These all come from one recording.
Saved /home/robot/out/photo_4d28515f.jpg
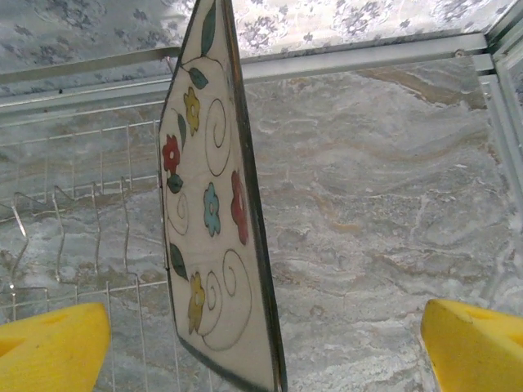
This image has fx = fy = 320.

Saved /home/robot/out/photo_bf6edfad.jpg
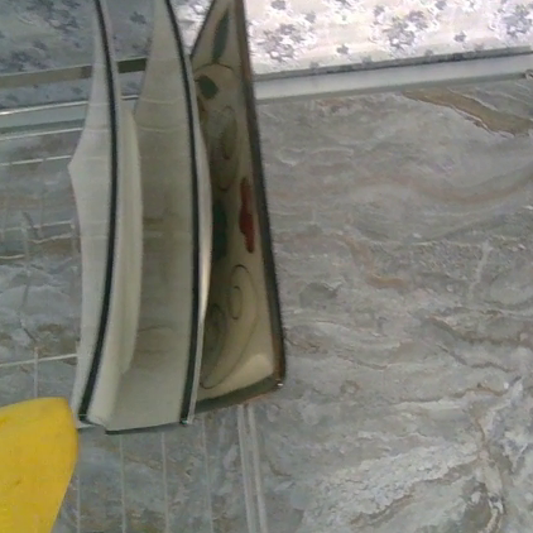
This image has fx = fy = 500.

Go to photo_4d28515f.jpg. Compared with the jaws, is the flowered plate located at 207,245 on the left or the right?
To center on the flowered plate located at 207,245, the arm must translate left.
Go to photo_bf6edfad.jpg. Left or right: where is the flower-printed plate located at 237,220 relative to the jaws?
With the gripper as reference, the flower-printed plate located at 237,220 sits to the left.
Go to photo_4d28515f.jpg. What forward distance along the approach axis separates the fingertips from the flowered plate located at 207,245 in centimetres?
Along the tool axis, the flowered plate located at 207,245 sits beyond the tool tip by 11.4 centimetres.
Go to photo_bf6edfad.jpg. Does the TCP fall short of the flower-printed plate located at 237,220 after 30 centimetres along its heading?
no
